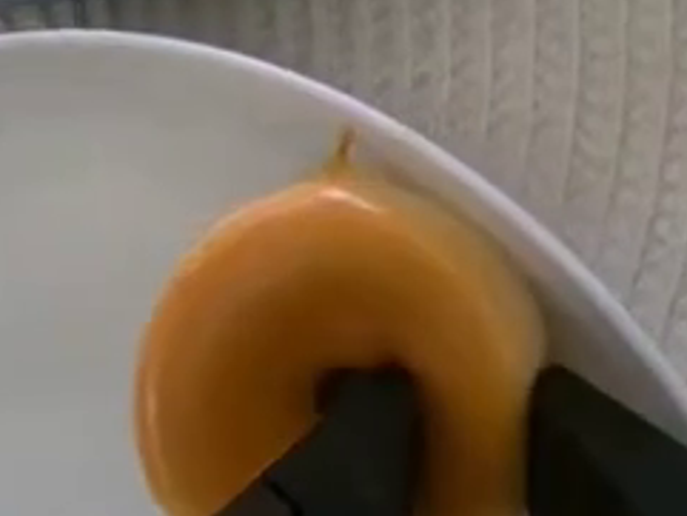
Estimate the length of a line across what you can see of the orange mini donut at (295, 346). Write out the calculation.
Actual size ~ 4.1 cm
Opposite edges: (162, 294), (522, 422)
Size in pixels = sqrt((522 - 162)**2 + (422 - 294)**2) = 382 px
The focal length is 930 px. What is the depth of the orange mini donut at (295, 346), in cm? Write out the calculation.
Distance from the camera = focal length * actual size / size in pixels = 930 * 4.1 / 382 = 10.0 cm
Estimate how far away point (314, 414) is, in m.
0.102
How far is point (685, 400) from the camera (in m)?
0.096
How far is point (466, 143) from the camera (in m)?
0.115
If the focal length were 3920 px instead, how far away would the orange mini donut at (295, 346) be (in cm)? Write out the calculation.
Distance from the camera = focal length * actual size / size in pixels = 3920 * 4.1 / 382 = 42.1 cm
